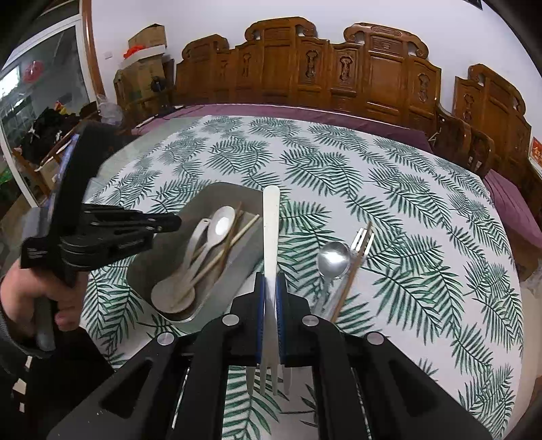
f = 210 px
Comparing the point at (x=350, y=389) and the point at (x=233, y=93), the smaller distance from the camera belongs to the point at (x=350, y=389).
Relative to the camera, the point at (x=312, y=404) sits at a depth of 15.2 centimetres.
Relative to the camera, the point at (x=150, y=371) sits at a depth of 4.7 centimetres.
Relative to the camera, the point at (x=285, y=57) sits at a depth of 102.7 centimetres.
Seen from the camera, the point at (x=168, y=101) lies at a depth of 152.1 centimetres.
